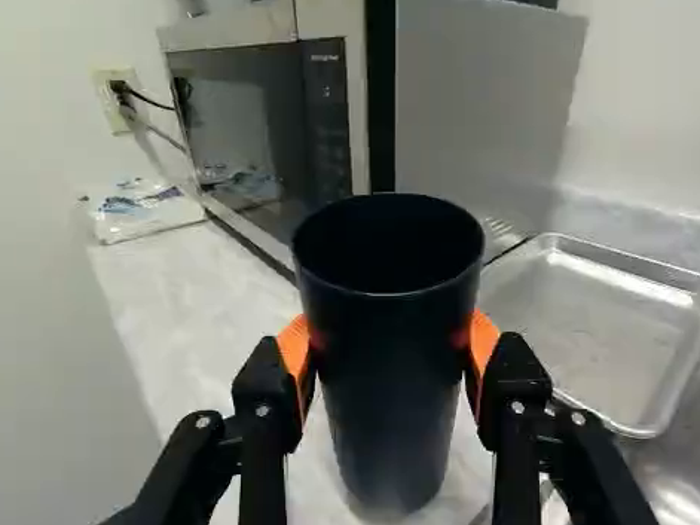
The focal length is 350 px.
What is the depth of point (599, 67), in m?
0.497
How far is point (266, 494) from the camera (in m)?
0.095
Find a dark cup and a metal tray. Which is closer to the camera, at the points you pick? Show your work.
Dark cup: at (388, 263), depth ~ 19.1 cm
Metal tray: at (616, 323), depth ~ 40.6 cm
Comparison: 19.1 < 40.6
Closer to the camera: dark cup
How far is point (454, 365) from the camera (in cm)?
14.5
